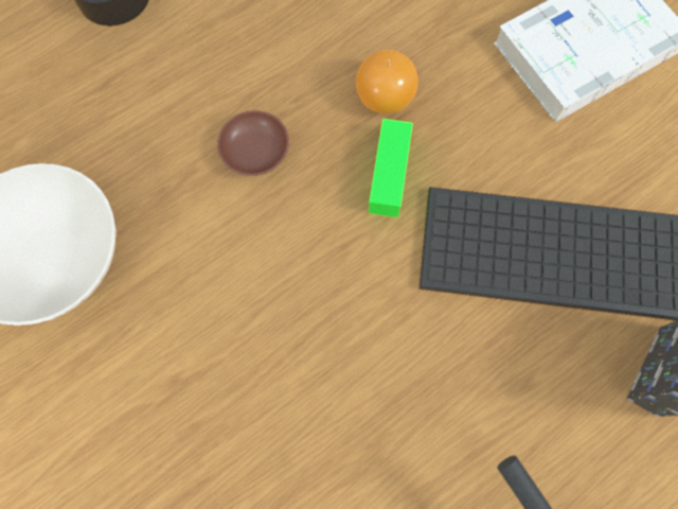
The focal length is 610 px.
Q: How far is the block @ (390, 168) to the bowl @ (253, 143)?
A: Around 18.4 cm
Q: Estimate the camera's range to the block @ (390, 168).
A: Around 74.0 cm
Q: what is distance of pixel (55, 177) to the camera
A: Around 74.2 cm
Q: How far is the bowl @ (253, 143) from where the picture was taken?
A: Around 79.1 cm
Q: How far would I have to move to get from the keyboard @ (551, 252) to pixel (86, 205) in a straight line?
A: Around 56.9 cm
